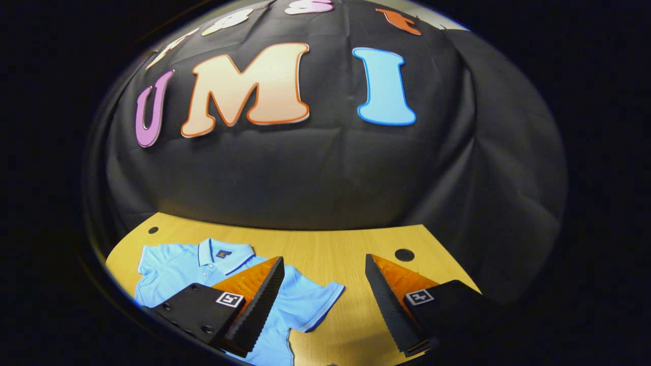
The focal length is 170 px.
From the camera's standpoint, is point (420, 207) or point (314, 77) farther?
point (420, 207)

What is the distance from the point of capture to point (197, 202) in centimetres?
39.7

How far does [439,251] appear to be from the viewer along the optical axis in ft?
1.078

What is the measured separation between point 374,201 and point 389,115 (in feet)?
0.872

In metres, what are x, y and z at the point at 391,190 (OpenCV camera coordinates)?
(0.187, 0.012, 0.431)

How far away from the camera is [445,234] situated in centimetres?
51.2

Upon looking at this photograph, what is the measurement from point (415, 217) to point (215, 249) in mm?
629

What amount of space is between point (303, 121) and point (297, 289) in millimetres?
406

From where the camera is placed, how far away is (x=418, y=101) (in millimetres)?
340

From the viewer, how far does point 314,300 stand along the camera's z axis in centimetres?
21.8

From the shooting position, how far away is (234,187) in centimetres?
38.8

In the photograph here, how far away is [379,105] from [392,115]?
0.045 meters

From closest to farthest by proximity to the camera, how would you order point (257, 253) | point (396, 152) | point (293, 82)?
point (293, 82)
point (257, 253)
point (396, 152)

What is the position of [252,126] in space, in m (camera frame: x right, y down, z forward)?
(-0.174, -0.163, 0.333)

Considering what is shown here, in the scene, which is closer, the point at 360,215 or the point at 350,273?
the point at 350,273

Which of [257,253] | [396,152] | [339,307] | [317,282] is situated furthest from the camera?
[396,152]

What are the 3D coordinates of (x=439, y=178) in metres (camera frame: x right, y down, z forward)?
(0.377, -0.032, 0.444)

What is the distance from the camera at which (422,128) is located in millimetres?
368

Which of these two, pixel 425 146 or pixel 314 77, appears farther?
pixel 425 146

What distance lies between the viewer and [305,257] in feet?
1.131

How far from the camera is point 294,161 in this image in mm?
376

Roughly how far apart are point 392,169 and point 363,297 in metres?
0.354

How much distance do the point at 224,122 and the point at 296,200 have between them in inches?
11.74
